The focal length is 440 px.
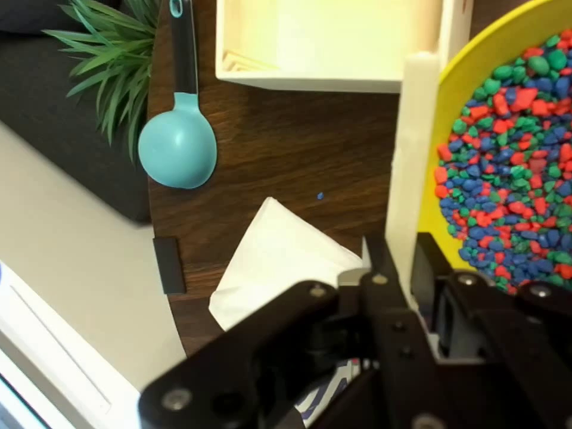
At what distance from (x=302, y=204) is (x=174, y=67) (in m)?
0.14

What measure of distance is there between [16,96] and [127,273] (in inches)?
22.90

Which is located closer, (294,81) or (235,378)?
(235,378)

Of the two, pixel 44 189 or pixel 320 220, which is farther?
pixel 44 189

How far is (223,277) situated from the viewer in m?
0.33

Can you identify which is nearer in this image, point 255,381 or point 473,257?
point 255,381

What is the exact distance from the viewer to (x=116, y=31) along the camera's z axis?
36.44 inches

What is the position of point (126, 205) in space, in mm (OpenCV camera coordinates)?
(-387, -21, 1100)

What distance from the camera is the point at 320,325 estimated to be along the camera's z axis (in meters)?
0.12

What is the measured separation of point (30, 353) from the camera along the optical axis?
0.86 metres

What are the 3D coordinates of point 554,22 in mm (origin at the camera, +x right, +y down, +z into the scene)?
(116, -83, 182)

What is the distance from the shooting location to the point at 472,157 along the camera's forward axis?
0.723 ft

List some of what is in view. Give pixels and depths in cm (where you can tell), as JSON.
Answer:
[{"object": "spoon", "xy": [415, 148], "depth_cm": 14.4}, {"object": "plate", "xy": [329, 386]}, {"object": "cream box", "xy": [326, 36], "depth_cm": 28.5}, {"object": "white napkin", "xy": [285, 261], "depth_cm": 31.6}, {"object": "teal scoop", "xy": [179, 146], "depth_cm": 32.8}]

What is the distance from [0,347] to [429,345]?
3.191 ft

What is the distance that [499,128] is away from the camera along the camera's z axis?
0.21 m

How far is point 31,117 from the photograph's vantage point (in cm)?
116.4

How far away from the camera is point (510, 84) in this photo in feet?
0.67

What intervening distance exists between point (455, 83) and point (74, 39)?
0.98 m
